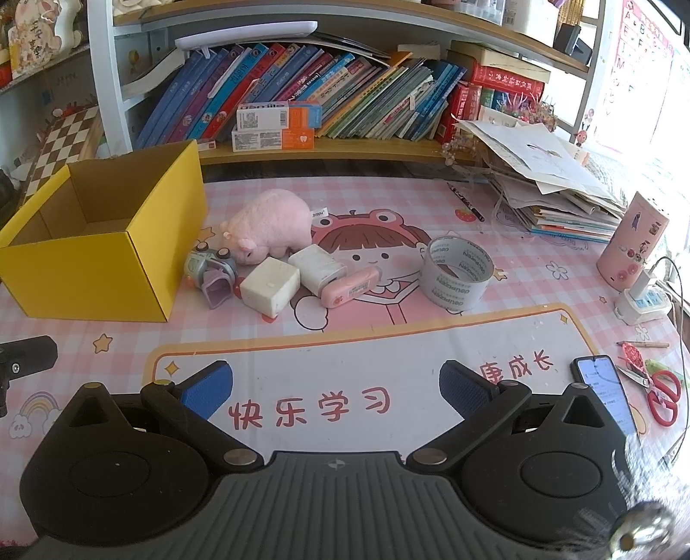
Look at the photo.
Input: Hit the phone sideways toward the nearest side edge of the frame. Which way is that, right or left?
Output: Right
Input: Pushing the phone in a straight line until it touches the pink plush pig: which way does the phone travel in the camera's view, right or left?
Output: Left
